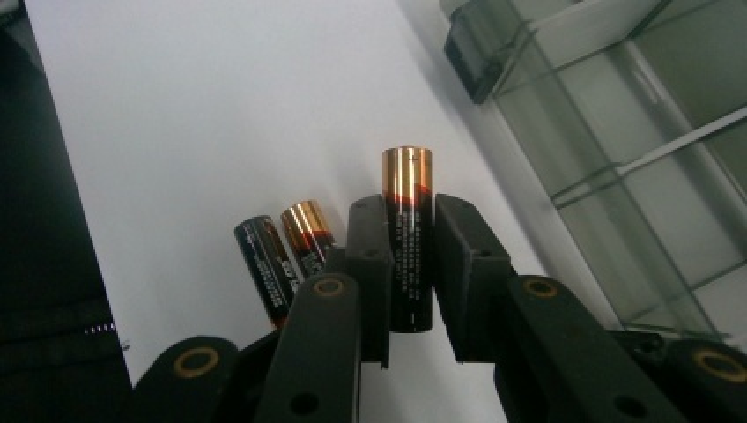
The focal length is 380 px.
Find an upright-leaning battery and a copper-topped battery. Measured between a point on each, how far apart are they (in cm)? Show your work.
Upright-leaning battery: pixel (407, 161), depth ~ 9.3 cm
Copper-topped battery: pixel (303, 222), depth ~ 13.3 cm
Gap across the image ~ 3.6 cm
Depth gap = 13.3 - 9.3 = 4.0 cm
Total distance = sqrt(gap across the image**2 + depth gap**2) = sqrt(3.6**2 + 4.0**2) = 5.4 cm
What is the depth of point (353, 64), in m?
0.159
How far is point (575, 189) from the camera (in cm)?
12.1
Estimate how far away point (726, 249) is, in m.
0.138
